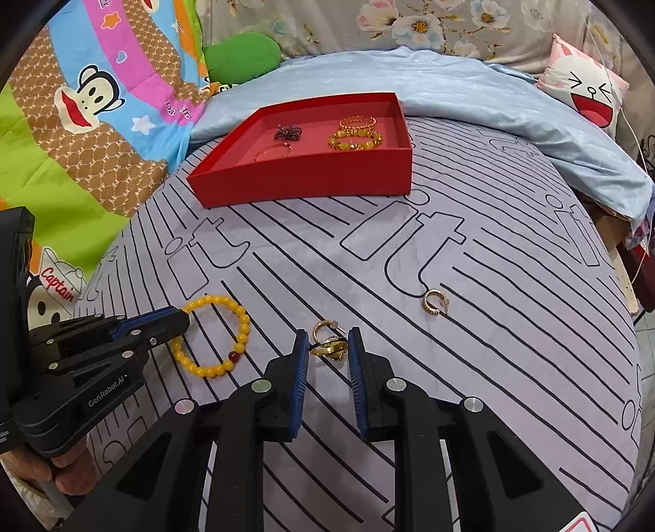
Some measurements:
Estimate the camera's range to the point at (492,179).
22.9 centimetres

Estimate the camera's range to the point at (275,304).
18.4 centimetres

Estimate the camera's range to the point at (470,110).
30.9 centimetres

